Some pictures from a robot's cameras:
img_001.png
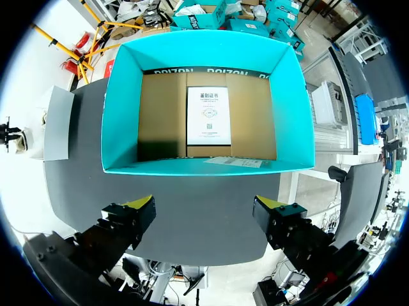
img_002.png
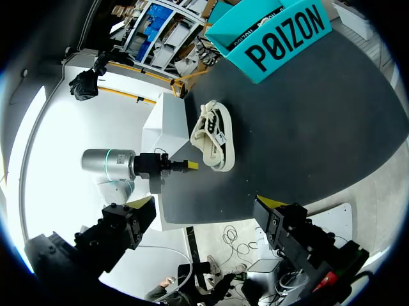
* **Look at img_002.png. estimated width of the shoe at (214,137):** 0.138 meters
